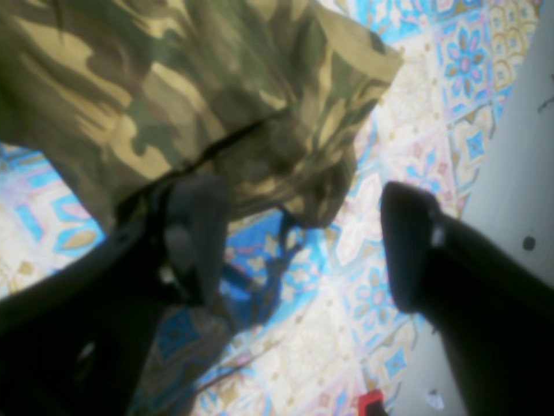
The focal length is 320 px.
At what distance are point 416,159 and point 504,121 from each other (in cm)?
15.7

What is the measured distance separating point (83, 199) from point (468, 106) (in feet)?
1.20

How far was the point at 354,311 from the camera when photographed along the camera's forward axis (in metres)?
0.31

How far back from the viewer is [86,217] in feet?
0.64

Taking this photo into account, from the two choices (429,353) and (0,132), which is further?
(429,353)

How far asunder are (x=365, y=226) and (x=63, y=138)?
9.30 inches

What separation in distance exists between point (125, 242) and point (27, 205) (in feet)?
0.47

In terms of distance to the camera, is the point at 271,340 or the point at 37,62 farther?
the point at 271,340

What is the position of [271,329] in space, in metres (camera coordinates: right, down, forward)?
(-0.004, 0.102, 0.267)

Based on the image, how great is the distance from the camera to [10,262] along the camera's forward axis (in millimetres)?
183

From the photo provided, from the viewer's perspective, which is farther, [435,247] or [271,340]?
[271,340]

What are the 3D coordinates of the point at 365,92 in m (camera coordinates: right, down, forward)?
(0.065, -0.085, 0.230)

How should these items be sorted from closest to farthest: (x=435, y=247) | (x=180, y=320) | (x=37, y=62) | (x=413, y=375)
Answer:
1. (x=435, y=247)
2. (x=37, y=62)
3. (x=180, y=320)
4. (x=413, y=375)

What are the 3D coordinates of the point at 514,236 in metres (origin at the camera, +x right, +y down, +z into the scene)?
(0.332, 0.040, 0.420)

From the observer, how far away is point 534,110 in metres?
0.39

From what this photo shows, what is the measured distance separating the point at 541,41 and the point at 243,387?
51.8 cm

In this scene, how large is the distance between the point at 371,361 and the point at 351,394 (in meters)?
0.04

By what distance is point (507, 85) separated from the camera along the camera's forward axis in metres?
0.36

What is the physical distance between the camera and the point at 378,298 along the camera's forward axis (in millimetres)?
317

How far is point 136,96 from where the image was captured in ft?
0.58

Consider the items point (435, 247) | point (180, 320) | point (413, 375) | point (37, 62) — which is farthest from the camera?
point (413, 375)

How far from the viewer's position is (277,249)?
0.843 feet

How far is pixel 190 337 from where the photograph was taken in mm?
237
